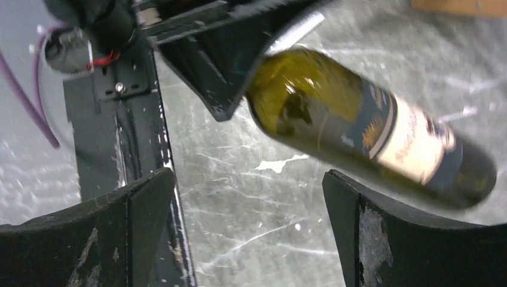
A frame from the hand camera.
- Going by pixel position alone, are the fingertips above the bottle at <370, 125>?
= no
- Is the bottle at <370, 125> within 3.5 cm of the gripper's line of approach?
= no
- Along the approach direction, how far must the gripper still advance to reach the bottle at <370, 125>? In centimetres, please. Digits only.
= 4.2
